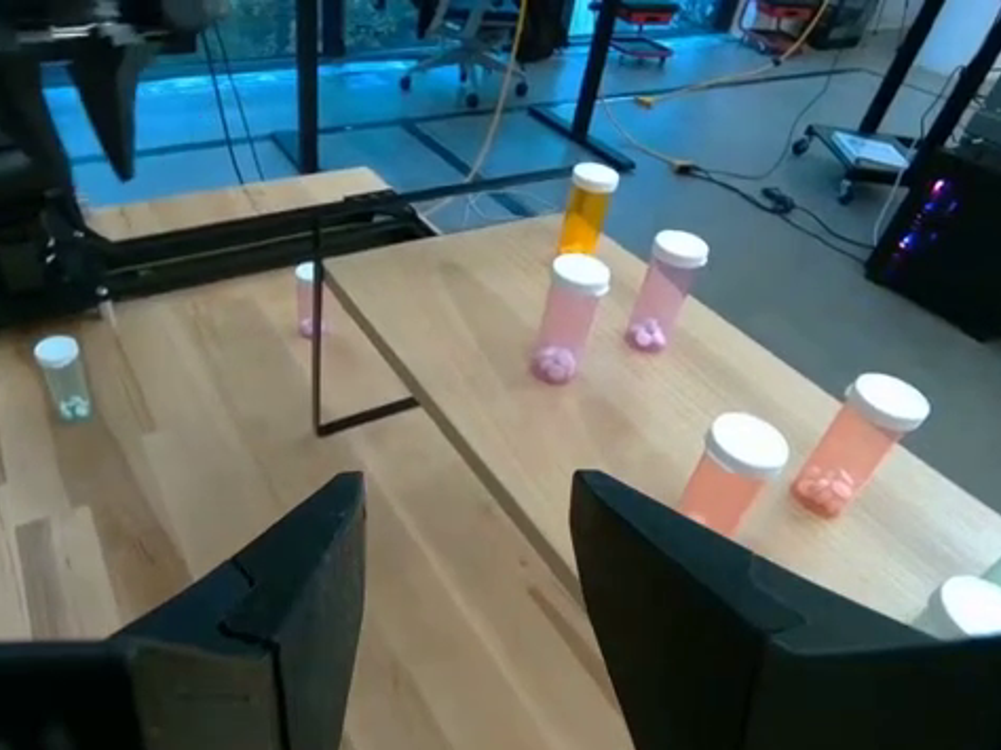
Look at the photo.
If the white-capped pink bottle at (681, 252) got shoved away from the salmon-pink bottle at (888, 408), would it move to the right from the camera's view?

no

If air were blown at the salmon-pink bottle at (888, 408) from the outside inward toward the photo's middle, which way would the salmon-pink bottle at (888, 408) be pushed, left or right?

left

To set a cup down right next to the white-capped pink bottle at (681, 252), which side of the image should it go on, left or right?

right

